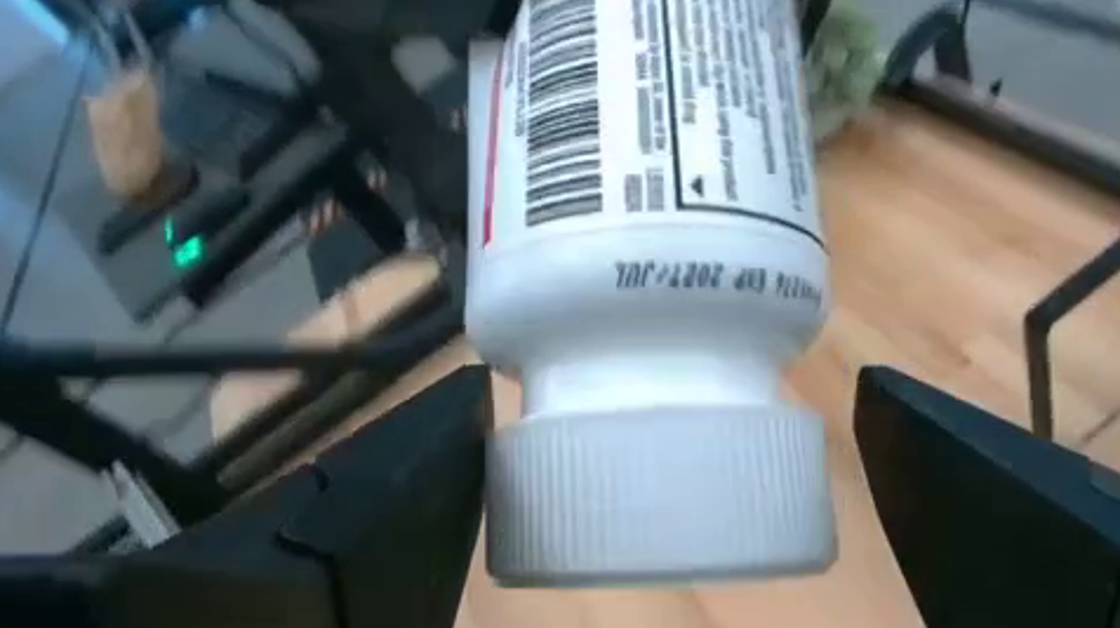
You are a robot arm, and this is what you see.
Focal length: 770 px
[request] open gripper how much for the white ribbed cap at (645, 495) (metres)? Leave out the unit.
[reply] 0.02
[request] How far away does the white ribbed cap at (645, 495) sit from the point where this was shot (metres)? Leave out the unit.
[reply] 0.08
